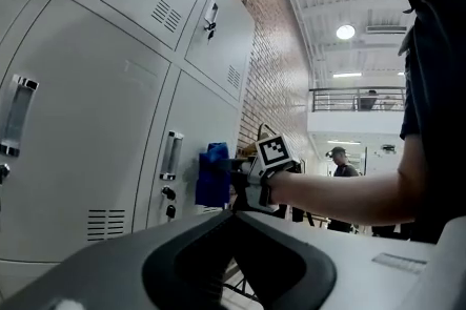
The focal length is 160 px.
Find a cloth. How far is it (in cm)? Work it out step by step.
Location: (211, 174)
Opposite edges: (198, 174), (229, 175)
Span in the image = sqrt((229 - 198)^2 + (175 - 174)^2) = 31 px
Actual span: about 7.9 cm
Depth = focal length * actual span / span in the image = 160 * 7.9 / 31 = 40.8 cm
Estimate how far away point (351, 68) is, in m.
4.311
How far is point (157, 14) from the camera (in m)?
0.278
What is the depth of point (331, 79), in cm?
480.2
